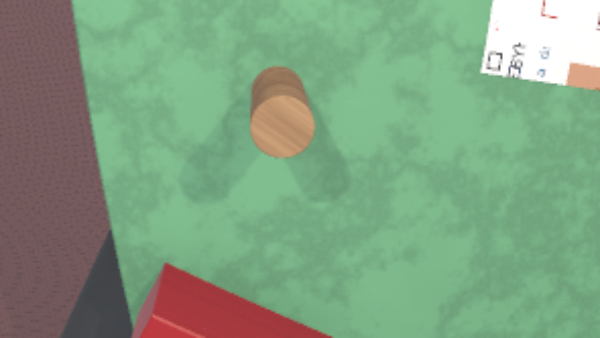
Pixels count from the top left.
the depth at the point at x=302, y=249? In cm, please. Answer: 46.4 centimeters.
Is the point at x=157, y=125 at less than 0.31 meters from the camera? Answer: No.
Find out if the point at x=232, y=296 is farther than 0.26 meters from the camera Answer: Yes.
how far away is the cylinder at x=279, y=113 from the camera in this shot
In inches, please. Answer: 13.5 inches.
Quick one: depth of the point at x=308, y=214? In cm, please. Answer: 45.4 centimeters.
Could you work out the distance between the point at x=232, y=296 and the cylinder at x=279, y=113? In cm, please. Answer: 18.0 centimeters.
